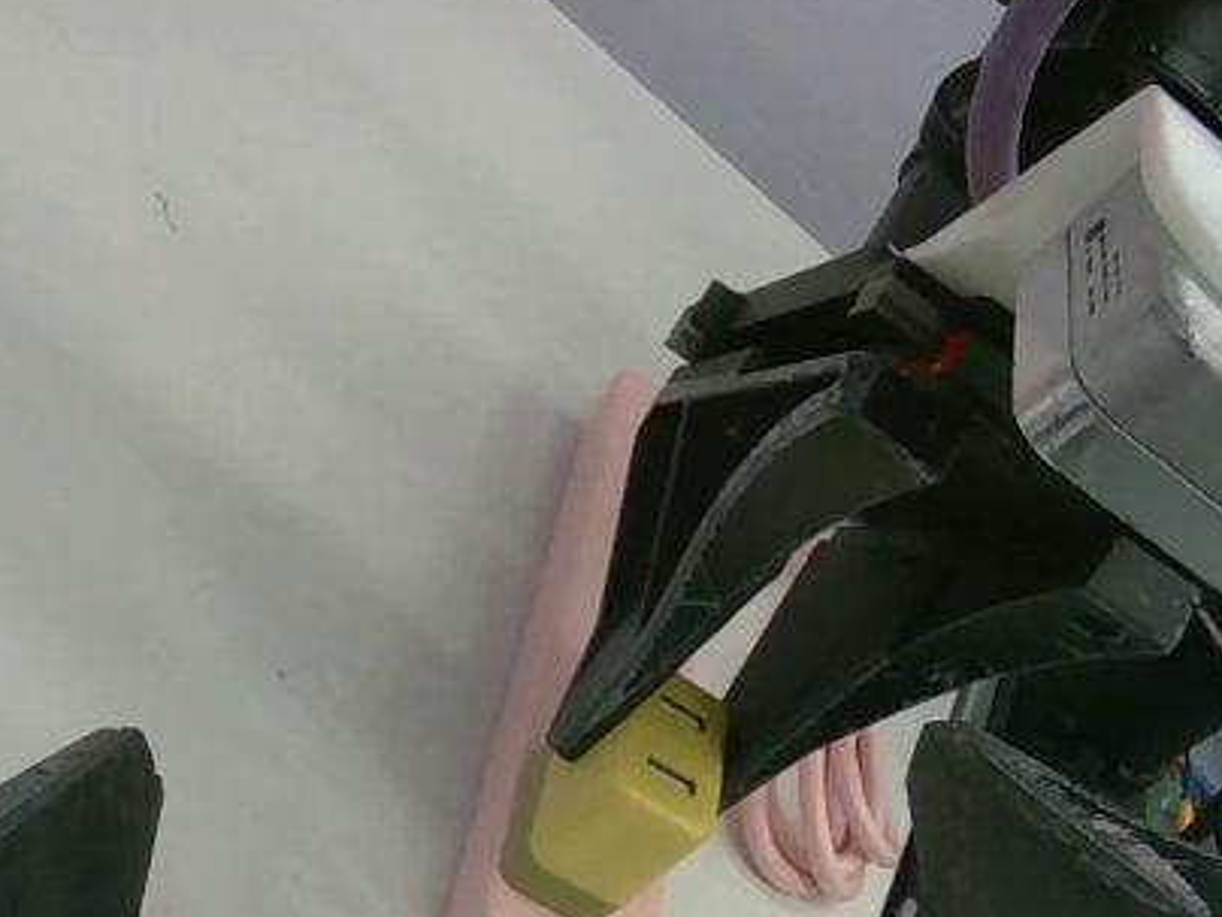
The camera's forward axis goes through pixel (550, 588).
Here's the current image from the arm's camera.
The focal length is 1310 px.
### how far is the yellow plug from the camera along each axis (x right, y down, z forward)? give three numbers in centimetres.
(1.2, 4.7, 26.1)

